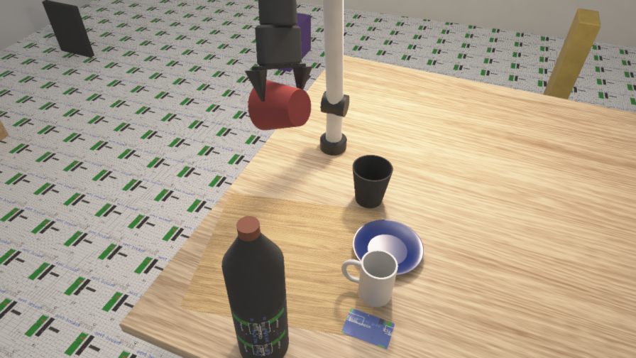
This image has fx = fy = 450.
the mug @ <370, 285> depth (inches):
31.6
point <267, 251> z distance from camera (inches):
23.7
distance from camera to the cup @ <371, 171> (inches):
41.3
